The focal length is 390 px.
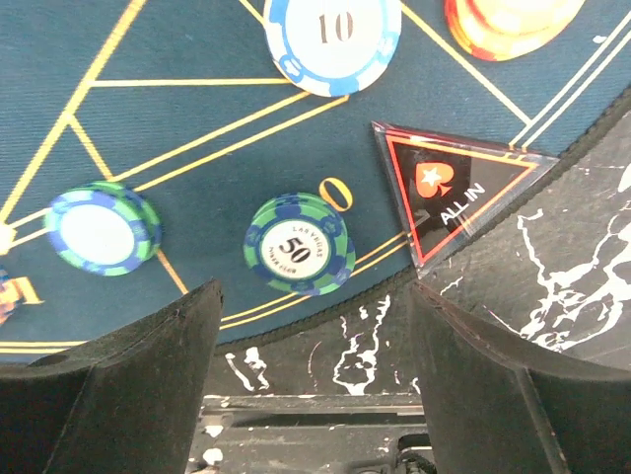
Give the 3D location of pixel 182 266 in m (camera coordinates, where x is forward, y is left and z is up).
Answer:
(0.176, 0.061, -0.011)

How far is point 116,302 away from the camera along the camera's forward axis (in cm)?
18.7

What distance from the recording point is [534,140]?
0.481ft

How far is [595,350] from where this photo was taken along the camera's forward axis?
216 mm

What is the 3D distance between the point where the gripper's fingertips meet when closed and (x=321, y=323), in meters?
0.051

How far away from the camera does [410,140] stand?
5.49 inches

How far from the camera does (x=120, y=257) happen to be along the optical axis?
16.0 centimetres

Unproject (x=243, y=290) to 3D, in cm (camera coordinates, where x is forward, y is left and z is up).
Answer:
(18.4, 3.5, -2.4)

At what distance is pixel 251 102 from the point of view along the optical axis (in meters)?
0.138

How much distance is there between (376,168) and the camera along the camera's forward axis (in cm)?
15.2

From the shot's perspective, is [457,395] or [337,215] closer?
[457,395]

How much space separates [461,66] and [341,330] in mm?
135

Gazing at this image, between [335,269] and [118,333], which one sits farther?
[335,269]

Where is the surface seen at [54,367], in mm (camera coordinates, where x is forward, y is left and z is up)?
(68, 46, -22)

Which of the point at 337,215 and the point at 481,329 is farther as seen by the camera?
the point at 337,215

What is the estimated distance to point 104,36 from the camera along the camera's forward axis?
0.126 m

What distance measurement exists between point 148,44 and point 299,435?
243 millimetres

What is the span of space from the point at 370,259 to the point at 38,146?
0.140 meters

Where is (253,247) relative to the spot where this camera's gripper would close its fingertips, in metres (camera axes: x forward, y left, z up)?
(0.002, 0.023, 0.017)

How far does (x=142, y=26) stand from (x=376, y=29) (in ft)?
0.249

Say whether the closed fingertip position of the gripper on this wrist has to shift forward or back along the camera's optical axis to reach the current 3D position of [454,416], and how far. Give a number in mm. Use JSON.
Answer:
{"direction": "back", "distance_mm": 50}

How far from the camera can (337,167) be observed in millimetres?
152

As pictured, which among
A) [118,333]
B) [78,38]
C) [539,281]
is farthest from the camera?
[539,281]

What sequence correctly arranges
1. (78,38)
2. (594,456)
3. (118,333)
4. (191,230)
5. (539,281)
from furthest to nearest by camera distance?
(539,281), (191,230), (78,38), (118,333), (594,456)

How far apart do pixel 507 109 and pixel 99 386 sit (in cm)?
15.0

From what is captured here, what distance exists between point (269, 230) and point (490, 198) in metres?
0.087

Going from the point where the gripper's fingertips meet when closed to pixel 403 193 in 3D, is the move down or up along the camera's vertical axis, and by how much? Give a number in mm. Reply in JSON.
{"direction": "up", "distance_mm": 38}
